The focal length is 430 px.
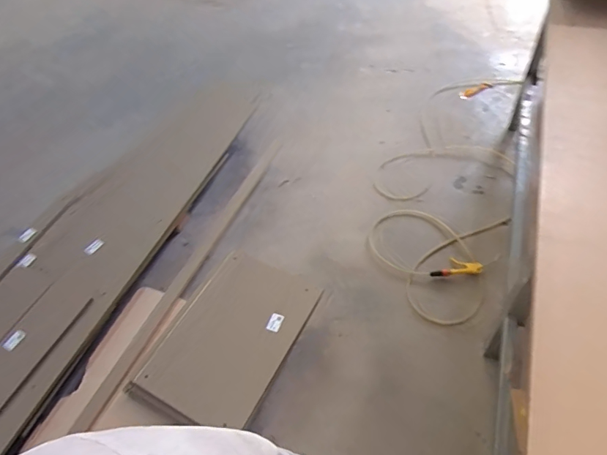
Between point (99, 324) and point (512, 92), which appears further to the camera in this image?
point (512, 92)

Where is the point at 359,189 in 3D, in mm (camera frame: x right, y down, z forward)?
(252, -169, 1940)

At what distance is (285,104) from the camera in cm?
218.9

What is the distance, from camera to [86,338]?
4.841 ft

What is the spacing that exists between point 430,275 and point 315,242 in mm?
477

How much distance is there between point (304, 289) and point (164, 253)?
2.226 ft

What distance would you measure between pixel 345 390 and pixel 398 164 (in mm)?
1058

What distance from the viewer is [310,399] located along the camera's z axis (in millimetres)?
1432

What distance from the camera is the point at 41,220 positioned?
1.710 m

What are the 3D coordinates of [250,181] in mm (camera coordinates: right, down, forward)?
(-234, -203, 1928)

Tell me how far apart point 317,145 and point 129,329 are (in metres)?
1.173

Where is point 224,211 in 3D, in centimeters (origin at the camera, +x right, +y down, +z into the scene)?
(-32.9, -6.6, 180.8)

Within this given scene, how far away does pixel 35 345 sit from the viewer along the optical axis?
4.681 ft

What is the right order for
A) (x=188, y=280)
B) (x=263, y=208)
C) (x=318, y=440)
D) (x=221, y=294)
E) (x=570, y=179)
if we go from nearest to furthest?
(x=570, y=179)
(x=318, y=440)
(x=221, y=294)
(x=188, y=280)
(x=263, y=208)

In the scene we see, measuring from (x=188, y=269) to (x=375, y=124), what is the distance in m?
1.191

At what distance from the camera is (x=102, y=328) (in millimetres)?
1509

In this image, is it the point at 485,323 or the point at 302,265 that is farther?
the point at 302,265

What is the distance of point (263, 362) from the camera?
1.349 m

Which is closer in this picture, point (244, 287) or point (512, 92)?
point (244, 287)

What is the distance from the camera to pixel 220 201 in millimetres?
2030

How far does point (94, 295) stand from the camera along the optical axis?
5.006ft

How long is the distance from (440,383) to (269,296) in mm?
638

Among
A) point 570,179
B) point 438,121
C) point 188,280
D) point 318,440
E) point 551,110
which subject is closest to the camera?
point 570,179
